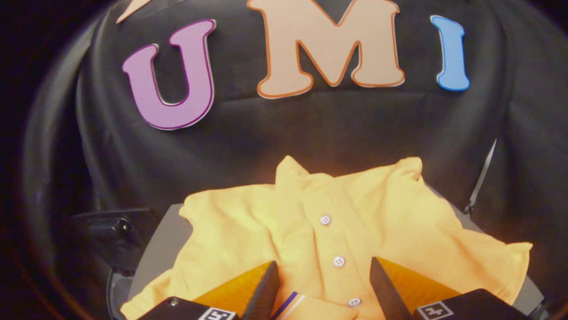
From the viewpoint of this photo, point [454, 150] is 48.3 centimeters away.
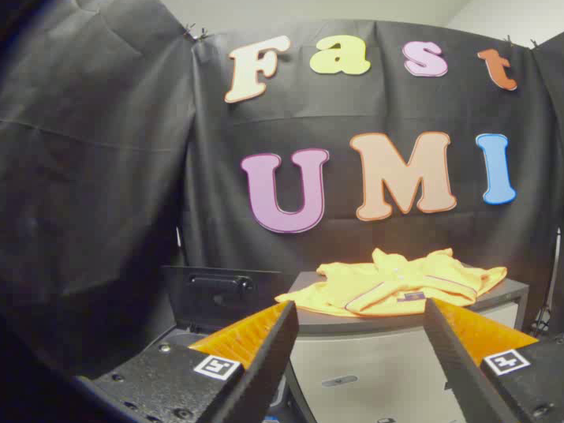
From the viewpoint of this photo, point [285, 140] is 83.2 centimeters away.
